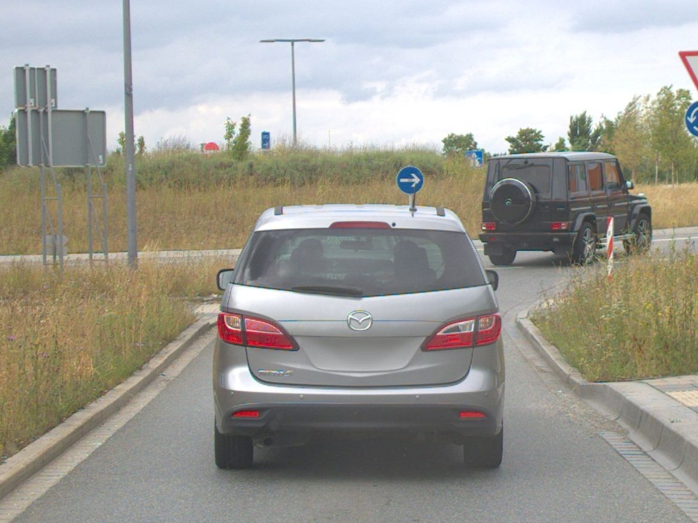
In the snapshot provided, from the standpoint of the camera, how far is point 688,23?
31819mm

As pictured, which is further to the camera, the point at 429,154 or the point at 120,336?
the point at 429,154

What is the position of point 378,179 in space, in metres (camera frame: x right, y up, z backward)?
(0.72, 1.96, -49.61)

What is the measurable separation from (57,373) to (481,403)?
395 centimetres

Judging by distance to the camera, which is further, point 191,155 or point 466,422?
point 191,155

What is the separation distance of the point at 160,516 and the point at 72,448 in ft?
7.61

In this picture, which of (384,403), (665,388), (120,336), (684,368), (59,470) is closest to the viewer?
(384,403)

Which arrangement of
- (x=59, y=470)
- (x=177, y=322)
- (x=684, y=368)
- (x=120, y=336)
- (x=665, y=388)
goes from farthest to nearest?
(x=177, y=322) → (x=120, y=336) → (x=684, y=368) → (x=665, y=388) → (x=59, y=470)

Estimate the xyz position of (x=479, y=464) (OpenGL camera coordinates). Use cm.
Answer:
(76, -117, -1191)

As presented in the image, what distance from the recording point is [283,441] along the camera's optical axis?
1171 cm

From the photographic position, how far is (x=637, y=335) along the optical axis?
19051mm

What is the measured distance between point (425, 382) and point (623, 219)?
61.8ft

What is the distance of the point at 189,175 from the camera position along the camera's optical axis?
49.2m

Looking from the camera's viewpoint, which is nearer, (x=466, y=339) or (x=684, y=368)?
(x=466, y=339)

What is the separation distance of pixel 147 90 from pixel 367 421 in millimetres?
20126

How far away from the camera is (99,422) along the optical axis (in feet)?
47.3

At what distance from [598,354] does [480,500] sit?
22.4ft

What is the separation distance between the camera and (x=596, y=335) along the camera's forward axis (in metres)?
19.6

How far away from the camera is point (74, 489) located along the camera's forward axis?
11583 millimetres

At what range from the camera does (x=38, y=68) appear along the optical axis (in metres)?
31.8

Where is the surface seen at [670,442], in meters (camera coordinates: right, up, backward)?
(2.10, -1.17, -13.43)

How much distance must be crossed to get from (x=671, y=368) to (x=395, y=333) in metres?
6.54

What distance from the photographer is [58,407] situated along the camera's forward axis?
14.2 metres
